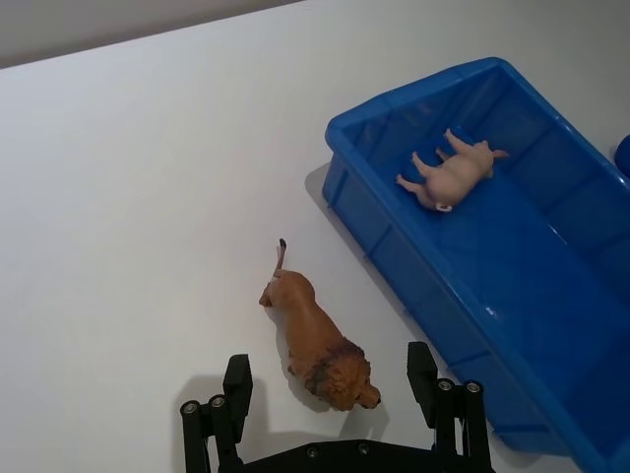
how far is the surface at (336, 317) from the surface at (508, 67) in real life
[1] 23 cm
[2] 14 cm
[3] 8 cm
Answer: [1] 23 cm
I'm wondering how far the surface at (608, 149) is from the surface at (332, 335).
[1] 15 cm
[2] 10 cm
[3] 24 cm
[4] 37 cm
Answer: [4] 37 cm
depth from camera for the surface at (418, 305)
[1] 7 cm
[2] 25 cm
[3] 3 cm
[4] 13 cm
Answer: [2] 25 cm
